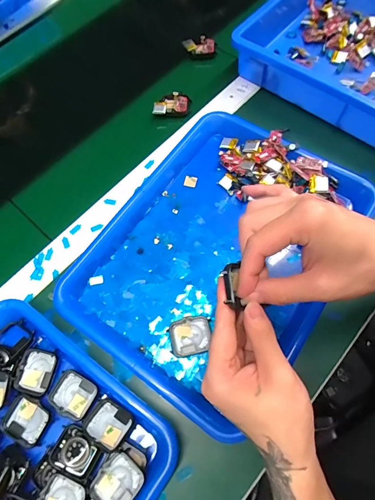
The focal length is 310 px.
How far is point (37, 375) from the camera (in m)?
0.32
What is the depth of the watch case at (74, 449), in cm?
28.5
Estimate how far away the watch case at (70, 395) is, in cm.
31.4
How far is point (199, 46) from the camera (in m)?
0.51
